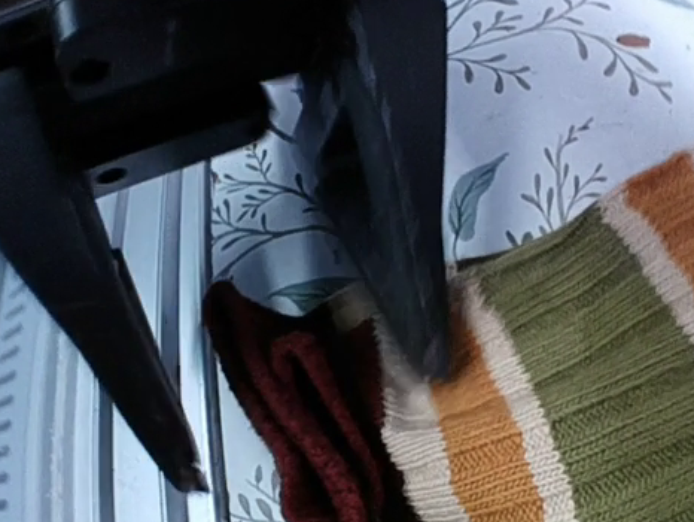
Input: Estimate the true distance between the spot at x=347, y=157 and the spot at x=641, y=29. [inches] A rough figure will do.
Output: I get 4 inches.
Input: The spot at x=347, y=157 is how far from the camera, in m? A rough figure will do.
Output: About 0.13 metres.
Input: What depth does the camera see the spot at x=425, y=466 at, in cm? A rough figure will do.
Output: Close to 9 centimetres.
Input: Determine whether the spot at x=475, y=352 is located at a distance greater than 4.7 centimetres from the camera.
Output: yes
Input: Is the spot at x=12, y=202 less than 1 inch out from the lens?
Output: no
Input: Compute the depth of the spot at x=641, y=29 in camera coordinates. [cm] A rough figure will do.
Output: Somewhere near 13 centimetres.
